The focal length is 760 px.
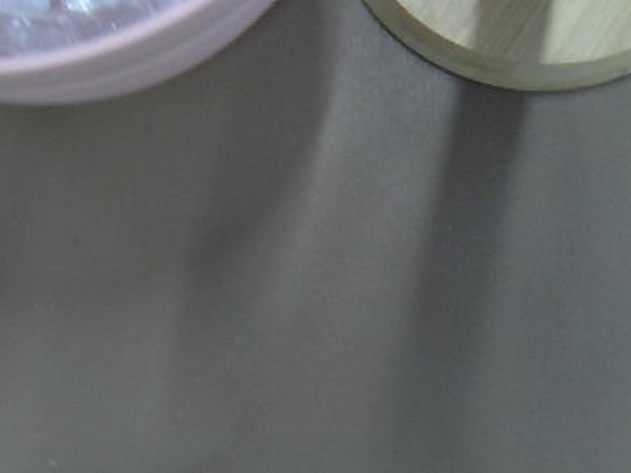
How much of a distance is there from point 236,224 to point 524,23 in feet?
0.405

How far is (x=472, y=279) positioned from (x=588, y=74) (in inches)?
3.29

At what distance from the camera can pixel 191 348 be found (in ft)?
0.866

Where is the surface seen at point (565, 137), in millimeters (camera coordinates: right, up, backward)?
(89, 35, -277)

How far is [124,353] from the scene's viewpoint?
0.264 metres

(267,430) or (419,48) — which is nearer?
(267,430)

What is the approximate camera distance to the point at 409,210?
273mm

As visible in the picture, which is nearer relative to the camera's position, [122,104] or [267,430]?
[267,430]

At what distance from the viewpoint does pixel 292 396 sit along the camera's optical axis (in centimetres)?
26.1

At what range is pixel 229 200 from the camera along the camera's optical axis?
0.274 meters

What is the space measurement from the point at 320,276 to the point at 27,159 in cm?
11.4

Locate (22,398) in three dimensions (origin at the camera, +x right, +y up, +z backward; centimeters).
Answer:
(-10.2, -5.6, -26.1)

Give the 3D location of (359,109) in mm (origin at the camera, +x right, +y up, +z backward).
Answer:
(16, 46, -280)

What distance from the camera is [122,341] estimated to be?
0.265 m

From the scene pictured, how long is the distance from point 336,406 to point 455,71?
0.127 metres

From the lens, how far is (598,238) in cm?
27.1

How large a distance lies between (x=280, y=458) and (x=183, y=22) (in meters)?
0.148

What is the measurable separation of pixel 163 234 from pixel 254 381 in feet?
0.201

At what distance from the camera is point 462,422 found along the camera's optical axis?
259mm

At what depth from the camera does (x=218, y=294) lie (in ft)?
0.878
